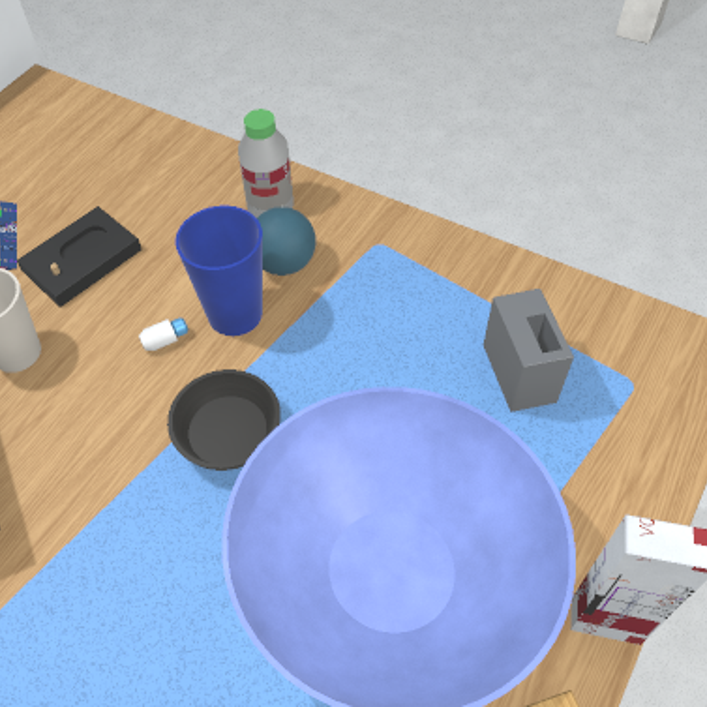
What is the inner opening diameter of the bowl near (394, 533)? about 233 millimetres
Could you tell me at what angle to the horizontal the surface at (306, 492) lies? about 41°
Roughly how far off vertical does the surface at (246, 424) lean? about 90°
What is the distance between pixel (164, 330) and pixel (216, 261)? about 82 millimetres
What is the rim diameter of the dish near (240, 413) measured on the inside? about 89 millimetres
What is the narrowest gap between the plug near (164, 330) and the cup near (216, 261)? about 20 millimetres
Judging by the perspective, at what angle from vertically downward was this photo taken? about 35°
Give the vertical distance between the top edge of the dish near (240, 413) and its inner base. about 22 millimetres
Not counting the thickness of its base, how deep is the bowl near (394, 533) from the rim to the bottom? about 70 millimetres
